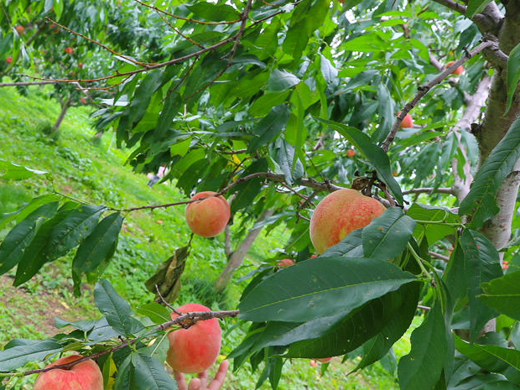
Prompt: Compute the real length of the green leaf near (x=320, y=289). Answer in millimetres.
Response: 135

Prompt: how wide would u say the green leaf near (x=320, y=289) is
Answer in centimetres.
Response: 4.3

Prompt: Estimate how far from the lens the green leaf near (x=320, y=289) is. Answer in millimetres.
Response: 445

